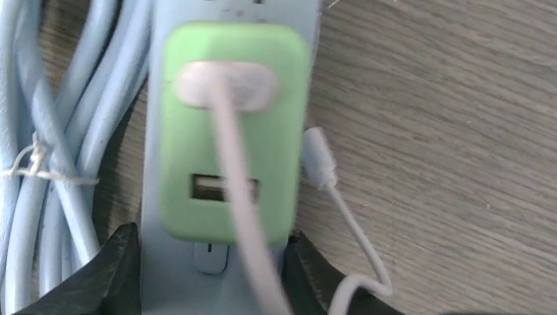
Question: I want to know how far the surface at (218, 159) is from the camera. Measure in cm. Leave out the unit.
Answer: 9.7

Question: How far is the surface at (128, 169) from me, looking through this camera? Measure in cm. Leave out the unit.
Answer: 15.1

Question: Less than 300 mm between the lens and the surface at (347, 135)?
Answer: Yes.

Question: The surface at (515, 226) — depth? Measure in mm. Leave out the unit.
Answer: 153

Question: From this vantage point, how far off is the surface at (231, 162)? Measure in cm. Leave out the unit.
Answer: 9.1

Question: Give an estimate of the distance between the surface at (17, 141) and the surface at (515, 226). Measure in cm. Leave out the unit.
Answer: 16.0

